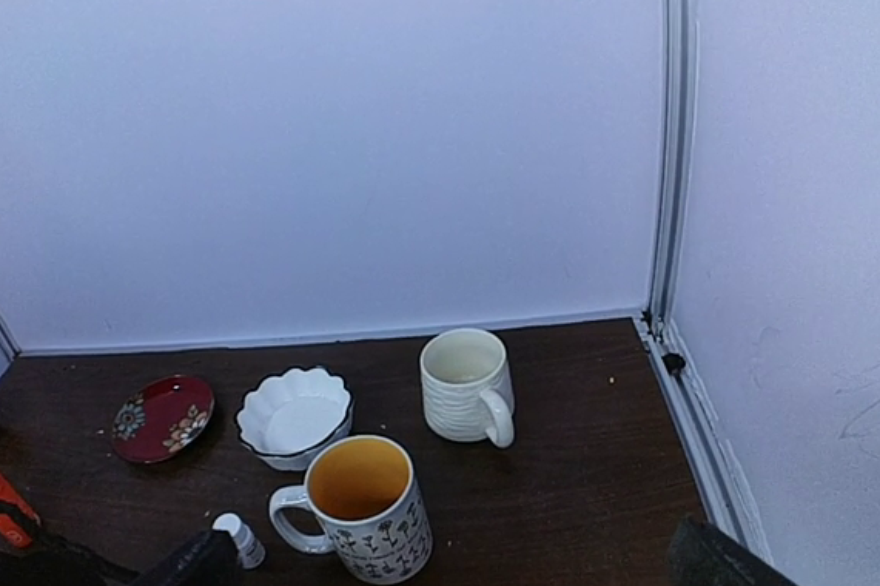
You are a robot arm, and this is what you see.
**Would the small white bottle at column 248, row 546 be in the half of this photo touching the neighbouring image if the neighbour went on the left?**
Yes.

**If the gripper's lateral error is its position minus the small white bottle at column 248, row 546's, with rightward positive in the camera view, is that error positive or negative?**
Positive.

